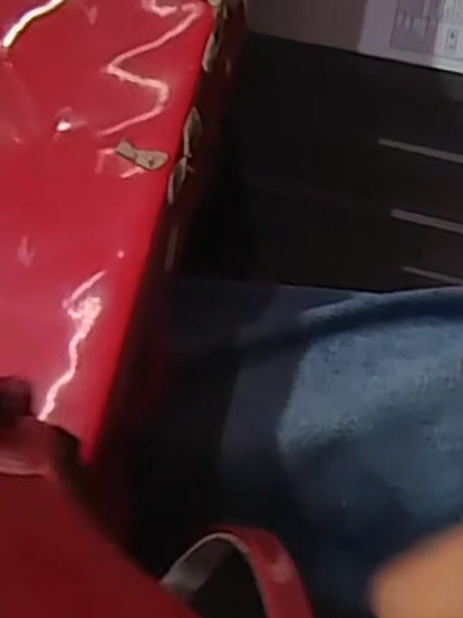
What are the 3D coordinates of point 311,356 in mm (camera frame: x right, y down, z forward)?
(35, 21, 364)

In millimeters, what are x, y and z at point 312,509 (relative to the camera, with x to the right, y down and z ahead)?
(35, 85, 354)

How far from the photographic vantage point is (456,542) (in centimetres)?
15.3

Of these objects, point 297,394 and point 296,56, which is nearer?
point 297,394

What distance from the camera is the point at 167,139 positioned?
0.903 feet

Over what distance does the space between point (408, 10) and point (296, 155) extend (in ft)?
0.563

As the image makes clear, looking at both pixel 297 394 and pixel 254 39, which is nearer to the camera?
pixel 297 394

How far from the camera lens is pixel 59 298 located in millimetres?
259

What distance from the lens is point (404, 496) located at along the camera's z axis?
342 millimetres

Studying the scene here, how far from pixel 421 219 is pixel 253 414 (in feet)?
1.294

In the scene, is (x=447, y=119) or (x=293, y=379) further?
(x=447, y=119)

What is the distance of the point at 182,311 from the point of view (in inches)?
14.62

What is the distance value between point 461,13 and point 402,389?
29.3cm

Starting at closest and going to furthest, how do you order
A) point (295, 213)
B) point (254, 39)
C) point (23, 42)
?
point (23, 42) → point (254, 39) → point (295, 213)

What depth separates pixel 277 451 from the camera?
34.8 cm

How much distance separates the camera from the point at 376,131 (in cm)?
59.8

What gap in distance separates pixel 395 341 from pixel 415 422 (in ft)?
0.143

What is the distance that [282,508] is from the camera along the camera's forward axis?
0.354m

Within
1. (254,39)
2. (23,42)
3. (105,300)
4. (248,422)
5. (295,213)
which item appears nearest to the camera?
(105,300)

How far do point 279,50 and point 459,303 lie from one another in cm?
23.5

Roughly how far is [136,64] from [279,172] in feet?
1.367

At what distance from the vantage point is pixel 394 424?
1.111ft

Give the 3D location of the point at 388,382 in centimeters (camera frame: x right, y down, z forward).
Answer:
(6.6, 3.1, 34.7)
